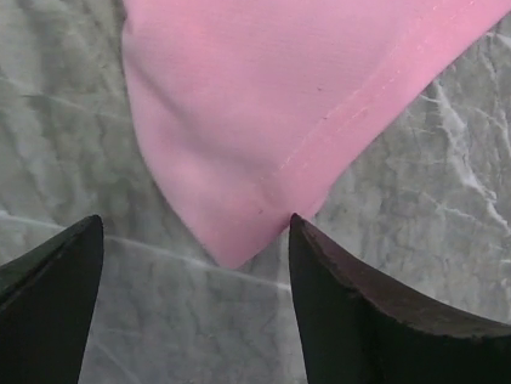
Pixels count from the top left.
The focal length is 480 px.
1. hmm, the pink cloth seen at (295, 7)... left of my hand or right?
right
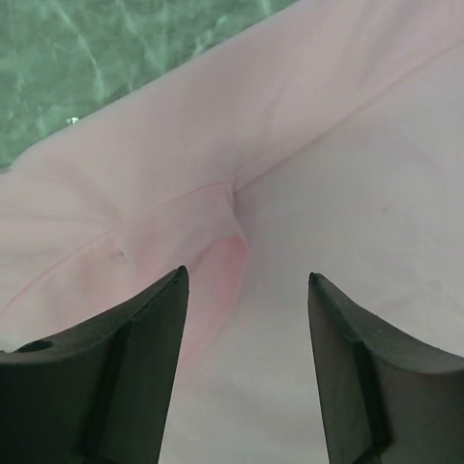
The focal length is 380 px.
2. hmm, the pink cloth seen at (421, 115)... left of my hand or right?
right
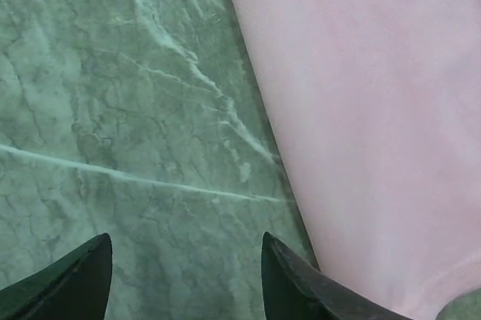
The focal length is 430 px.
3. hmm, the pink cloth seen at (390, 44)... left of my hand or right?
right
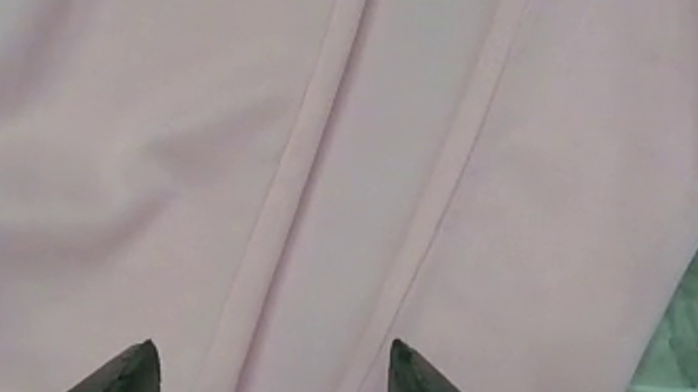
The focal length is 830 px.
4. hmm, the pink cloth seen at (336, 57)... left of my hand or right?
right
